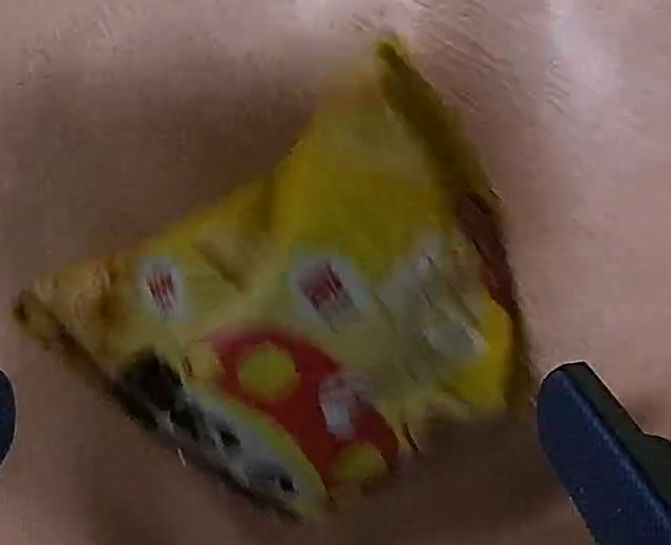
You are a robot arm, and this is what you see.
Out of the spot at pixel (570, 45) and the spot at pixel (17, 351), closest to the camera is the spot at pixel (570, 45).
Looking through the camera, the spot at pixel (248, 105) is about 14.7 centimeters away.
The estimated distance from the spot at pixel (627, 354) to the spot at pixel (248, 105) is 11.4 centimeters.
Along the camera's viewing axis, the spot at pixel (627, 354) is 15.6 centimeters out.
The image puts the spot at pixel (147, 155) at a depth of 15.1 centimeters.
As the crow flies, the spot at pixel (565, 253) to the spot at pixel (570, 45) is 5.0 centimeters.
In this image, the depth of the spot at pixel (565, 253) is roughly 15.1 centimeters.
